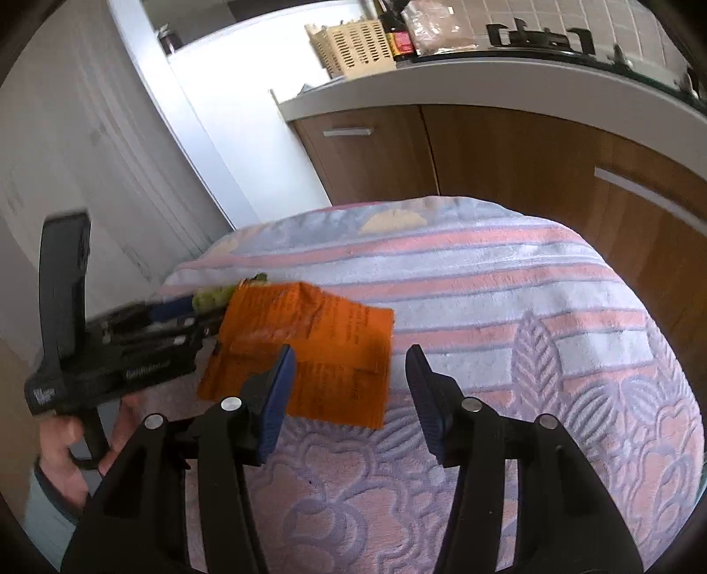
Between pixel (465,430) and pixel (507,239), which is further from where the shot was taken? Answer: pixel (507,239)
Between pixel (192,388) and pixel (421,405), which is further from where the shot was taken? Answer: pixel (192,388)
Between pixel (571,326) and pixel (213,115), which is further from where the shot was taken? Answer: pixel (213,115)
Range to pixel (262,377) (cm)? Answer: 9.4 centimetres
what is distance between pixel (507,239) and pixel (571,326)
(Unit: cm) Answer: 7.4 centimetres
